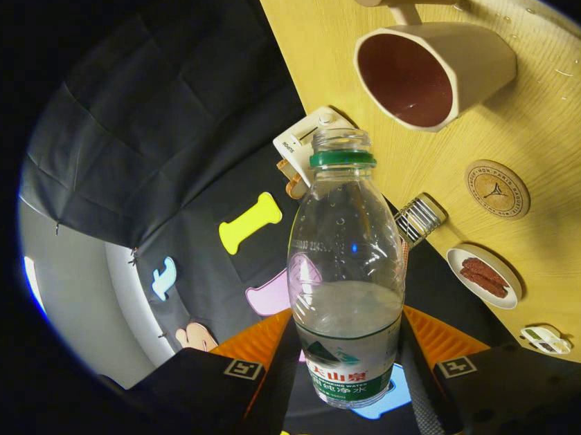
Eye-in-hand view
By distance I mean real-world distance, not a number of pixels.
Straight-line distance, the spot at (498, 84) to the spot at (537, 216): 191 mm.
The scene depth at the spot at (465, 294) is 448 mm.
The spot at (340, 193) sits 98 mm from the camera.
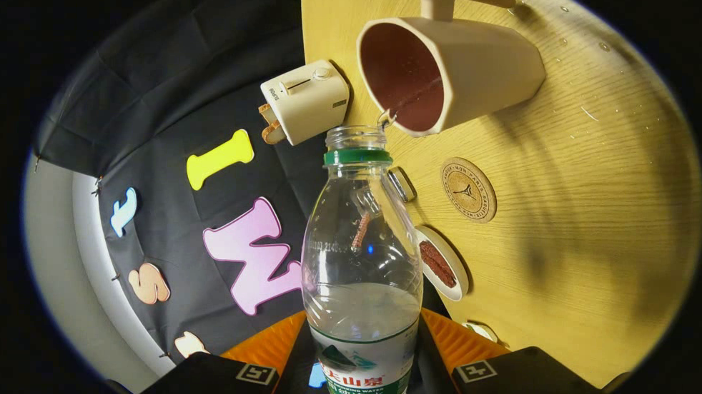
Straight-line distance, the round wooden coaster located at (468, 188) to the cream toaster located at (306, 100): 317 mm.
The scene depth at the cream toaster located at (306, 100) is 384 mm.
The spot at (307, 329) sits 109 mm from the camera.
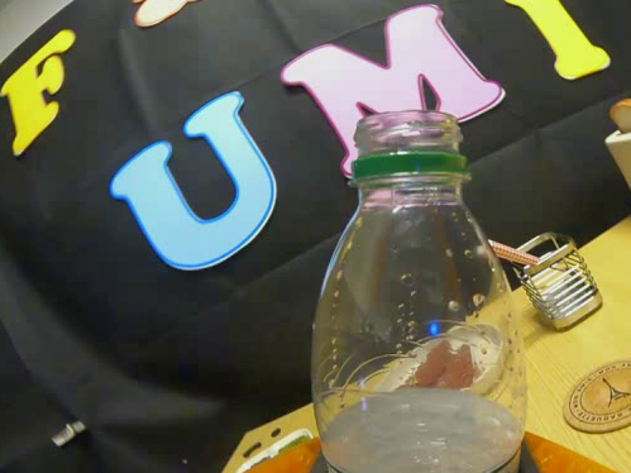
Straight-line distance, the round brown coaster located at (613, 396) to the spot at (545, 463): 238 mm.
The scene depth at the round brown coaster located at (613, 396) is 246 mm.
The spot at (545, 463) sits 92 mm from the camera.
